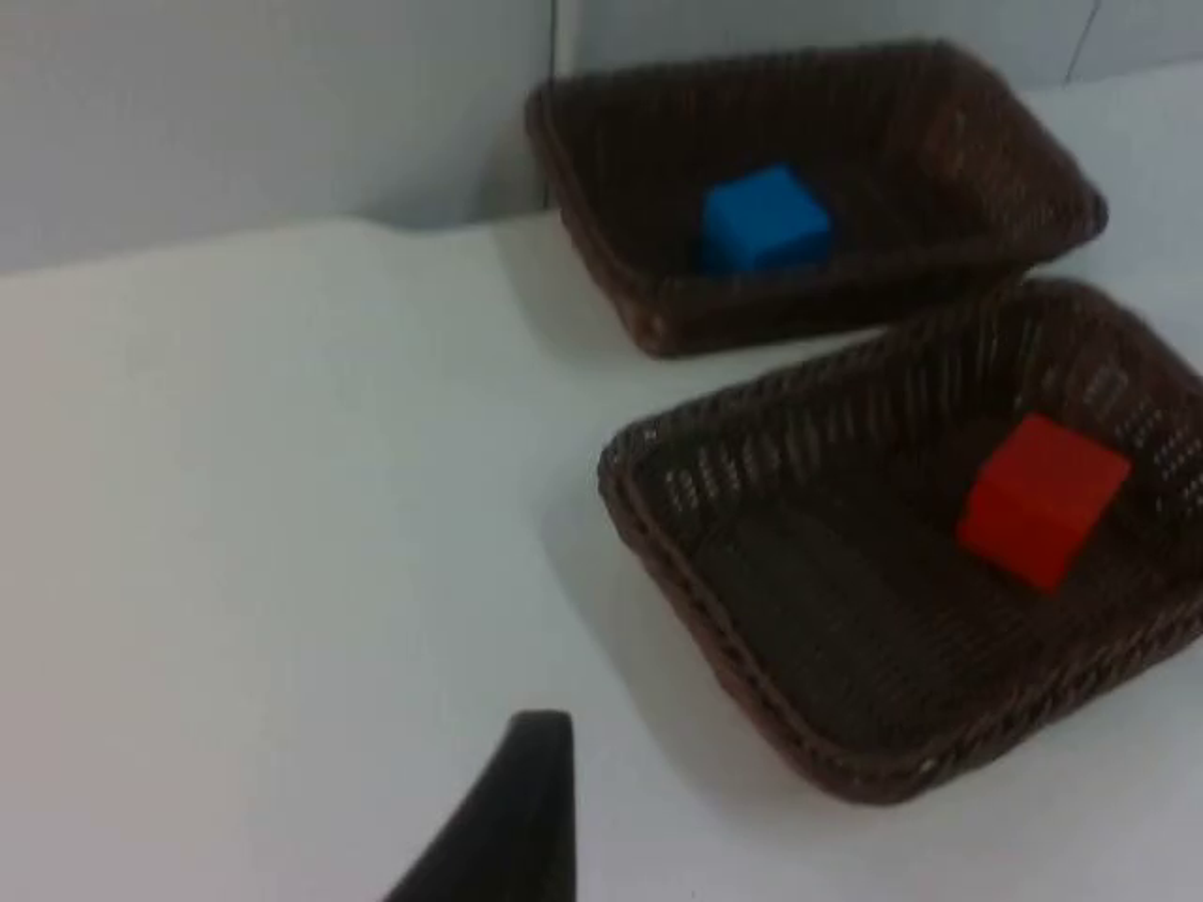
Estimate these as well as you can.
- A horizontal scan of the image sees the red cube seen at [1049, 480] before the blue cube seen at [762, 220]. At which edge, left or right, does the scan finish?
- Left
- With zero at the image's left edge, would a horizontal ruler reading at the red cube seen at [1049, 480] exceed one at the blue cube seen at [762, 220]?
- Yes
